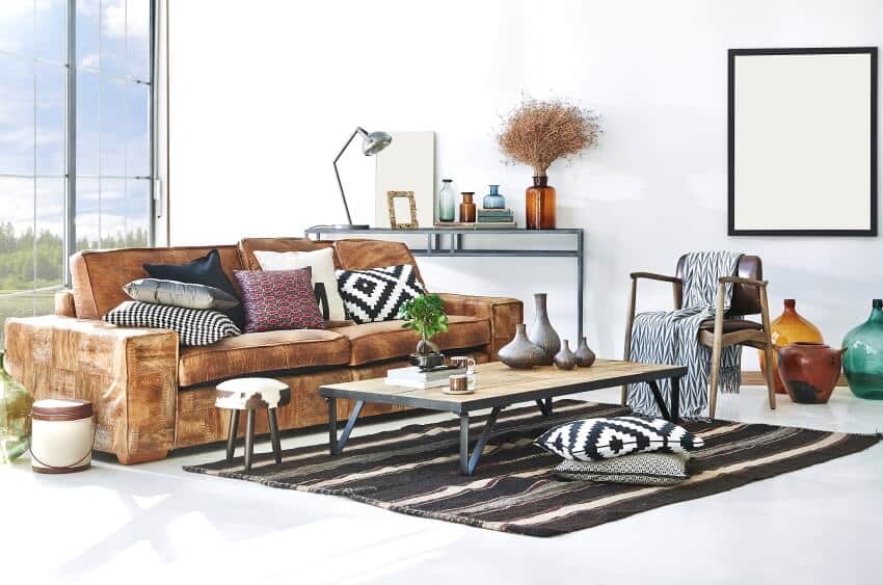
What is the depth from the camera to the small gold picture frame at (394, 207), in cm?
712.9
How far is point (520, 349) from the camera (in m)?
4.828
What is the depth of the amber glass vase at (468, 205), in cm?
702.3
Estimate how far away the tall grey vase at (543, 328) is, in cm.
494.5
